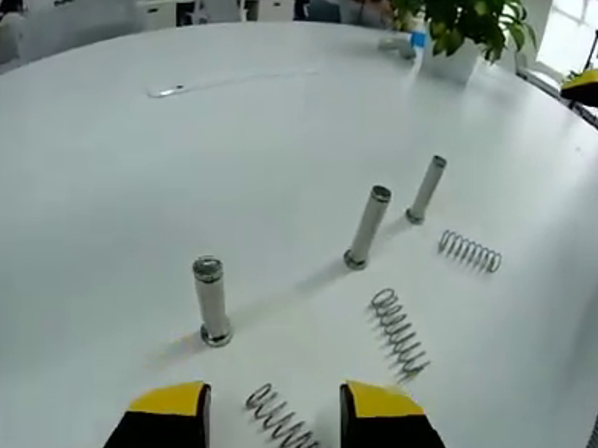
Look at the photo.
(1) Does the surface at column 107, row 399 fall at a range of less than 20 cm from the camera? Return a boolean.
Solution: true
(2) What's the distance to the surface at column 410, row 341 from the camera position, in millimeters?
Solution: 170 mm
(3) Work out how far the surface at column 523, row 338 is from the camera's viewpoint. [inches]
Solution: 7.0 in
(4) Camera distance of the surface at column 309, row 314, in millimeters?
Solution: 176 mm
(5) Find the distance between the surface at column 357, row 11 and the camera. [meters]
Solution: 1.217 m
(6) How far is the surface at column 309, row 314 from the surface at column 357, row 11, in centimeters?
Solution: 147.8 cm
